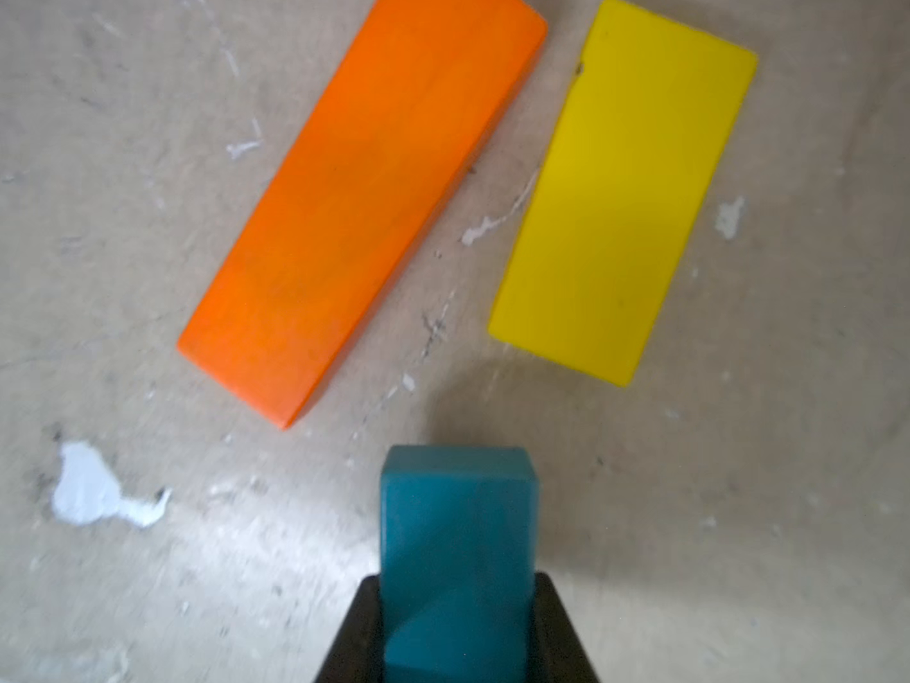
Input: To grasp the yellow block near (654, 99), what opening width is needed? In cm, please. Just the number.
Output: 2.9
